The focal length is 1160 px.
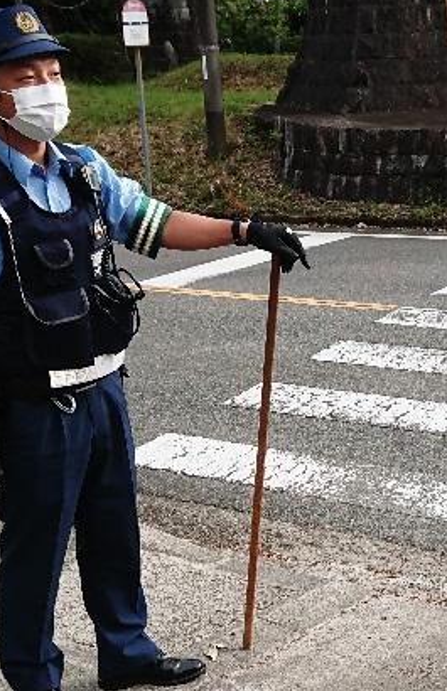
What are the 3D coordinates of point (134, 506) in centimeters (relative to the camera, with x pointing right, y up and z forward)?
(-29, -52, 380)

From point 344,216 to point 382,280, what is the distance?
3998 mm

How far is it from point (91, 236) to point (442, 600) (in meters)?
2.06

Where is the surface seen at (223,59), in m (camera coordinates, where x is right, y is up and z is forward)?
(0.01, 6.42, 26.16)

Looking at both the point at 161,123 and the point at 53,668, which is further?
the point at 161,123

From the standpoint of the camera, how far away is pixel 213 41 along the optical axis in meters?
17.3

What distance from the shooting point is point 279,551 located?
5.10m

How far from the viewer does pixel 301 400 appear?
720 centimetres

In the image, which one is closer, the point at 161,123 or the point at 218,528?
the point at 218,528

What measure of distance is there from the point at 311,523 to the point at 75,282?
97.3 inches

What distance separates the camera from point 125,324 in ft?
11.6

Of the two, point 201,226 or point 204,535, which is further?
point 204,535

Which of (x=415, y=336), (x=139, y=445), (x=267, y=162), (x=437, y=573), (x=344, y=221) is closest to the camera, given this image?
(x=437, y=573)

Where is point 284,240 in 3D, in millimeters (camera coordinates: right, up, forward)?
(187, 324, 3574)

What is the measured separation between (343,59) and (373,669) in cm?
1353

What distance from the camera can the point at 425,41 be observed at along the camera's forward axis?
15914 millimetres

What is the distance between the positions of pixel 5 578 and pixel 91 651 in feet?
2.45

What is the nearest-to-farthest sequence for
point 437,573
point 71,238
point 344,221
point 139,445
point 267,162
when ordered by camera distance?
point 71,238 < point 437,573 < point 139,445 < point 344,221 < point 267,162

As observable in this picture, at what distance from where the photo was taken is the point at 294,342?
850cm

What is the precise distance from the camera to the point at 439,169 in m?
14.5

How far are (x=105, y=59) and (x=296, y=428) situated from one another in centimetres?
2504

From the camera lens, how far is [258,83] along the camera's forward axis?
24252 millimetres

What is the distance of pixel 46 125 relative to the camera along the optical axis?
3.37 meters
